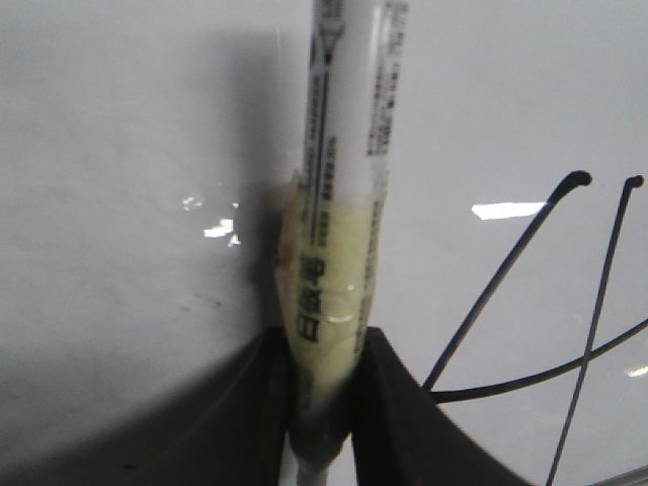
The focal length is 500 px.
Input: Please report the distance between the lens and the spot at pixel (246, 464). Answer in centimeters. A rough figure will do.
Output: 6 cm.
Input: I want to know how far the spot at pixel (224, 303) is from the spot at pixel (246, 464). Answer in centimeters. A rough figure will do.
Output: 6 cm.
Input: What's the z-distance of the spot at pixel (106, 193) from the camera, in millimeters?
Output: 108 mm.
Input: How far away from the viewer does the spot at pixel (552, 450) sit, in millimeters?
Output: 176 mm.
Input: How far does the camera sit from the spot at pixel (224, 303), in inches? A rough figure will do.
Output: 5 in.
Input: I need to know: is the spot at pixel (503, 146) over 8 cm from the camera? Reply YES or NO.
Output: YES.
